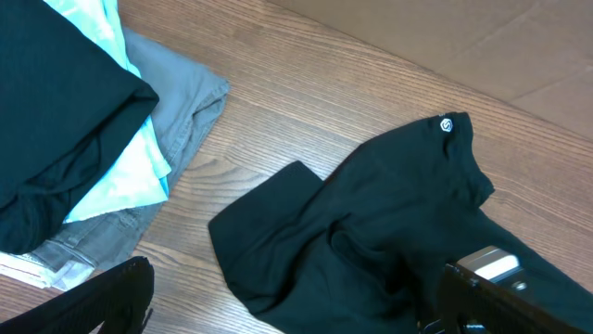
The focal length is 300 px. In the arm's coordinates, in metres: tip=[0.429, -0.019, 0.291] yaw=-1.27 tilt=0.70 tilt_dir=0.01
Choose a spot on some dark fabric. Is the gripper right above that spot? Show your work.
Dark fabric: at (334, 247)
Where the gripper would land: (240, 242)
Gap right in the picture: about 0.120 m
Gap up in the picture: about -0.006 m
Picture right, in the arm's axes = (cos(yaw), sin(yaw)) = (cos(-1.27), sin(-1.27)) = (0.296, -0.955)
Picture up, in the arm's axes = (-sin(yaw), cos(yaw)) = (0.955, 0.296)
Move = gap right * picture right + gap up * picture up = 0.120 * (0.296, -0.955) + (-0.006) * (0.955, 0.296) = (0.030, -0.116) m
Goal = tip + move = (0.429, -0.019) + (0.030, -0.116) = (0.459, -0.135) m
Distance to move = sqrt(0.030^2 + (-0.116)^2) = 0.120 m
Lined up (within 0.02 m)? 0.120 >= 0.02, so no
